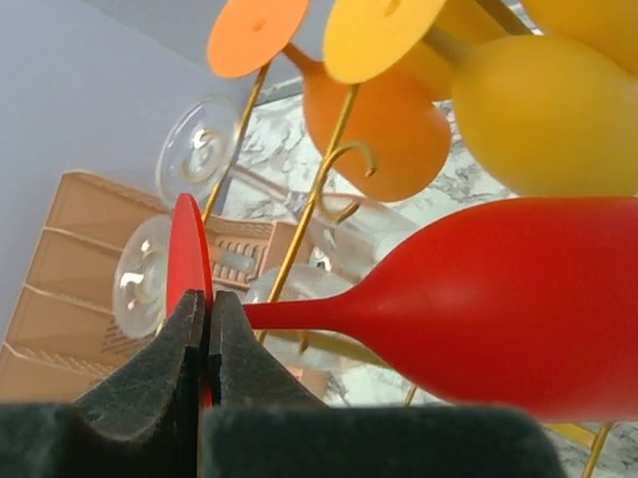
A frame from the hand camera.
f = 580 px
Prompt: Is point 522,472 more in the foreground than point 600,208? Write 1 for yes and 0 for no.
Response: 1

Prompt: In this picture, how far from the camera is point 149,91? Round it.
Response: ~90 centimeters.

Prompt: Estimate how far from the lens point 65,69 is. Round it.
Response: ~81 centimeters.

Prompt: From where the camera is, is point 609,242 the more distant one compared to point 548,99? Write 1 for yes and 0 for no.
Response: 0

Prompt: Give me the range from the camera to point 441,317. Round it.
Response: ~17 centimeters.

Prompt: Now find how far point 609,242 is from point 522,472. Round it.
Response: ~17 centimeters.

